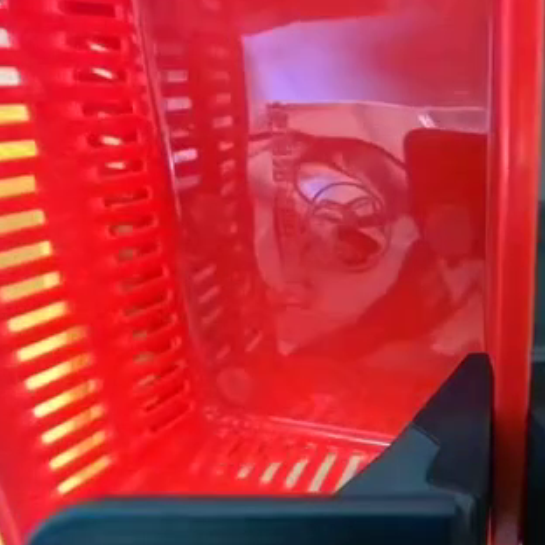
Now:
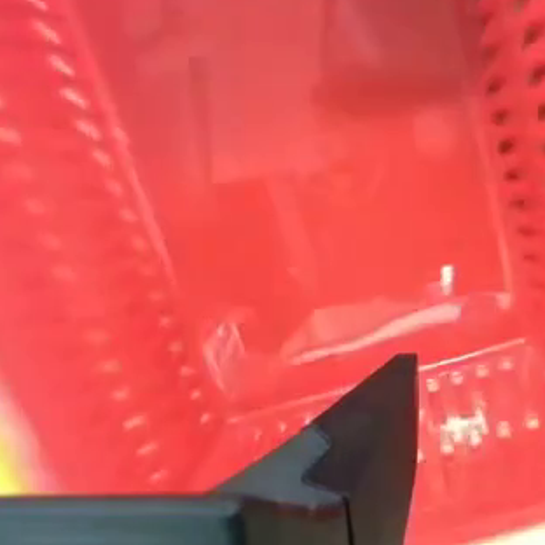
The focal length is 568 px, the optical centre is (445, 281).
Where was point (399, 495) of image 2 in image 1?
on the gripper
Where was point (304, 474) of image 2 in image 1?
on the gripper
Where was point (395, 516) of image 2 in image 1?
on the gripper
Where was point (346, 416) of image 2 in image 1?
on the gripper
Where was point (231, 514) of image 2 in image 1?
on the gripper
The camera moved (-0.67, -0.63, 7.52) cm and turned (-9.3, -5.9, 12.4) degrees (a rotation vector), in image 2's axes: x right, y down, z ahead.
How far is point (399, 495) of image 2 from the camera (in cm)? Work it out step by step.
In image 1: it moves with the camera, so can't triangulate
Depth by eye ~ 8.3 cm
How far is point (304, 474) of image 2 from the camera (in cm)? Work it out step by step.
In image 1: it moves with the camera, so can't triangulate
Depth by eye ~ 6.1 cm
